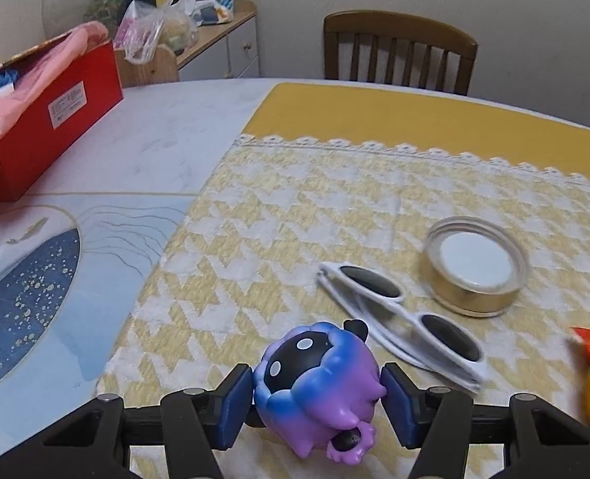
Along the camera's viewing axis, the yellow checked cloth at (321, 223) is 12 in out.
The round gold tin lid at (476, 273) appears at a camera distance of 9 in.
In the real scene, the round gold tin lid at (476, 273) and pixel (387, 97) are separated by 14 in, point to point.
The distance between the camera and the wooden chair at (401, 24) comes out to 37 in.
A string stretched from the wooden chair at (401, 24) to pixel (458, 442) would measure 44 in.
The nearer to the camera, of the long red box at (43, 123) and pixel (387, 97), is the long red box at (43, 123).
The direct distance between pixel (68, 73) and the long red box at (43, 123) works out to 3 in.
